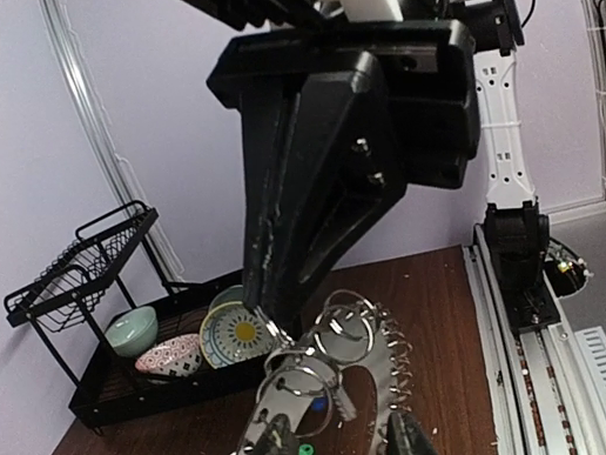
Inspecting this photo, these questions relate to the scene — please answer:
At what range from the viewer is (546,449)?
299 mm

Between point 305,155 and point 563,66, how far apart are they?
667 millimetres

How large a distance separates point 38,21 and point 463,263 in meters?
1.028

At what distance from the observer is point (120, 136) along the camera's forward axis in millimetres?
829

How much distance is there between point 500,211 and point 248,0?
443 mm

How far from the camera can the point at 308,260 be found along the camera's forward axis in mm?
136

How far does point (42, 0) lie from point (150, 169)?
19.73 inches

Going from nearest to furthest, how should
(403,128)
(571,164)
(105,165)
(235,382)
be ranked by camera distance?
(403,128) → (235,382) → (571,164) → (105,165)

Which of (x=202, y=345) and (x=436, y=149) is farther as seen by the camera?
(x=202, y=345)

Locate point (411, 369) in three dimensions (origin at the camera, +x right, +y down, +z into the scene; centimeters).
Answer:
(13.8, 18.5, 47.5)

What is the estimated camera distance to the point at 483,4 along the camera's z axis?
36.9cm

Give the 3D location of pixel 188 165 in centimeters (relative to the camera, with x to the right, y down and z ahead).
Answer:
(-24.7, -13.3, 82.0)

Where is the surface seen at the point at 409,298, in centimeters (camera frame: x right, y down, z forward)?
(17.0, 11.4, 61.2)

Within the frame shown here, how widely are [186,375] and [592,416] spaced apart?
0.523 meters

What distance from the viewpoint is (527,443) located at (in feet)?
1.034

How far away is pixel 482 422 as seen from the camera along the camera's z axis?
14.28 inches

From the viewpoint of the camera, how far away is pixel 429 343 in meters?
0.504

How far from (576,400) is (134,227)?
2.408 feet

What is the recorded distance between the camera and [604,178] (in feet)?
1.945

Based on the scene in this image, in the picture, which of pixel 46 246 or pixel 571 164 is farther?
pixel 46 246

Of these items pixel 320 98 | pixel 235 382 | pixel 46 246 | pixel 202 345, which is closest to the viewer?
pixel 320 98

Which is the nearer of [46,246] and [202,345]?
[202,345]

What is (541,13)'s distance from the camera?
511mm
